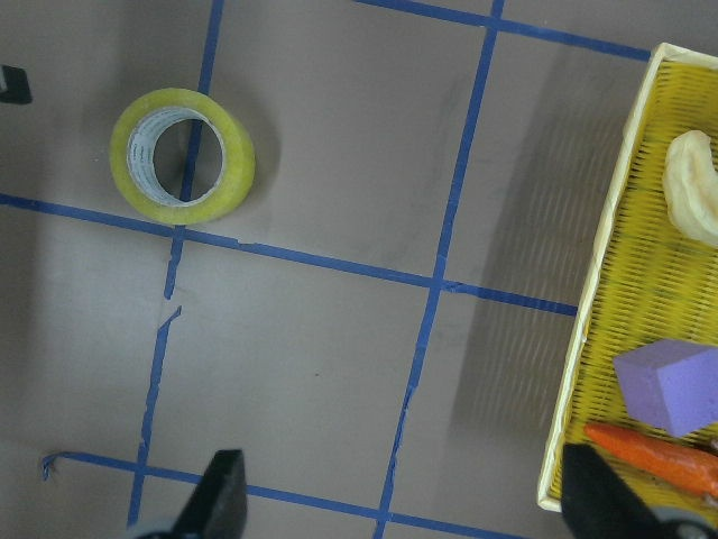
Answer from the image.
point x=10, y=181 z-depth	0.477 m
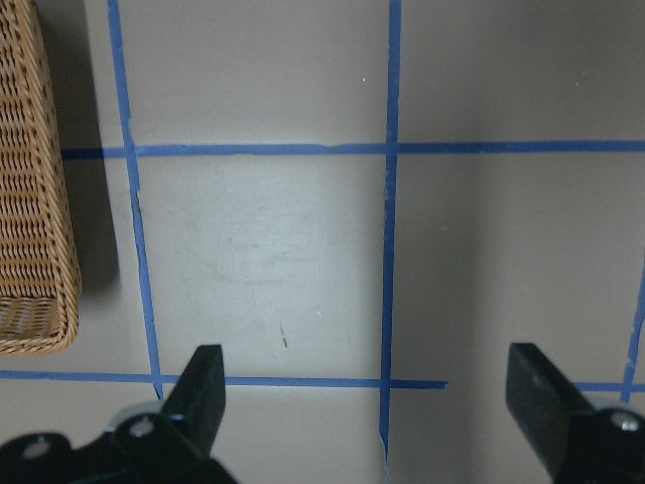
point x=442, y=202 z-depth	0.425 m
